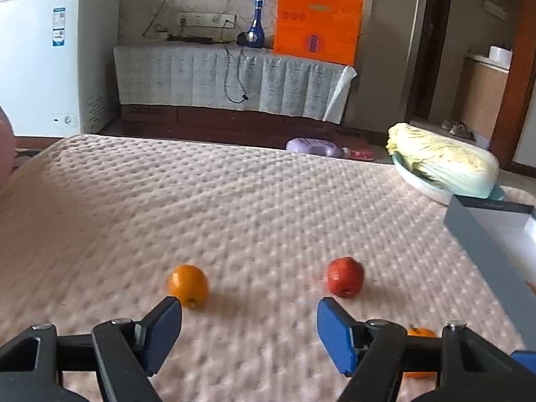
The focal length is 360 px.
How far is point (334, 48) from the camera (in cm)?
156.5
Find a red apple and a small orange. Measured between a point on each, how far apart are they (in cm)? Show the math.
Red apple: at (345, 277), depth: about 29.0 cm
Small orange: at (189, 284), depth: about 26.6 cm
Gap across the image: about 12.6 cm
Depth gap = 29.0 - 26.6 = 2.4 cm
Total distance = sqrt(gap across the image^2 + depth gap^2) = sqrt(12.6^2 + 2.4^2) = 12.8 cm
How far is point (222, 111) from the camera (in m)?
1.76
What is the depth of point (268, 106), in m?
1.74
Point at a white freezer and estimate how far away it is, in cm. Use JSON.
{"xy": [40, 53], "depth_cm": 139.4}
